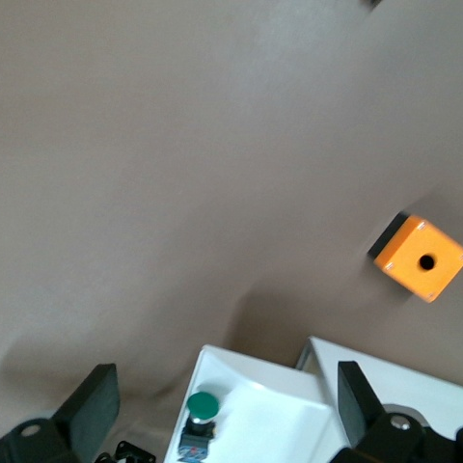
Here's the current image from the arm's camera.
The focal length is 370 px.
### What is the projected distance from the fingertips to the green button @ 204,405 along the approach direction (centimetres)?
Roughly 24.9 cm.

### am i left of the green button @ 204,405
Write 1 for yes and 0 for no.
0

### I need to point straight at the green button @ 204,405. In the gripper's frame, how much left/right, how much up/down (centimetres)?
4.3 cm to the left, then 17.0 cm down.

